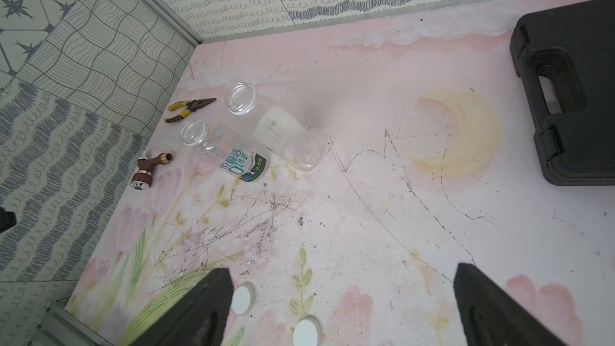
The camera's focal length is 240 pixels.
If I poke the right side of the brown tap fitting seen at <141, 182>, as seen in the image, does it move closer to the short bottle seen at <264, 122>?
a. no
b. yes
a
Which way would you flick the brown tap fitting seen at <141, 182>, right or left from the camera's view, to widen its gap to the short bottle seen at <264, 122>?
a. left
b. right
a
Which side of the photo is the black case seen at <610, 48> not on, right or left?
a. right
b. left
b
